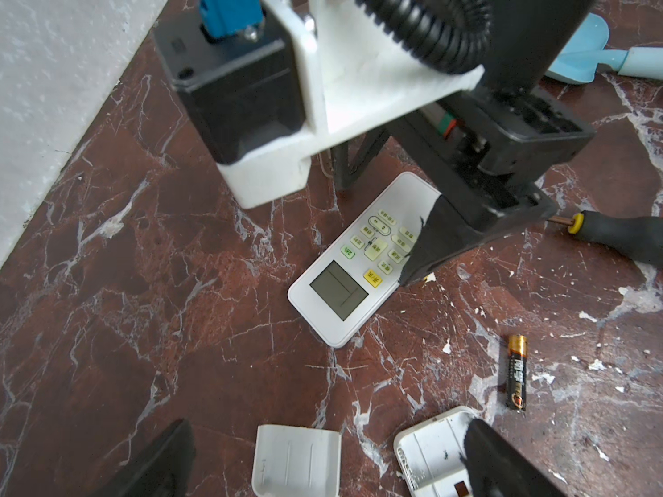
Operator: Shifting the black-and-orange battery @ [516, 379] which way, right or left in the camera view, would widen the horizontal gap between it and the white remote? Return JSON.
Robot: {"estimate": "right"}
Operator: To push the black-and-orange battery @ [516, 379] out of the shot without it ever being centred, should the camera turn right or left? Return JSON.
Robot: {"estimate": "left"}
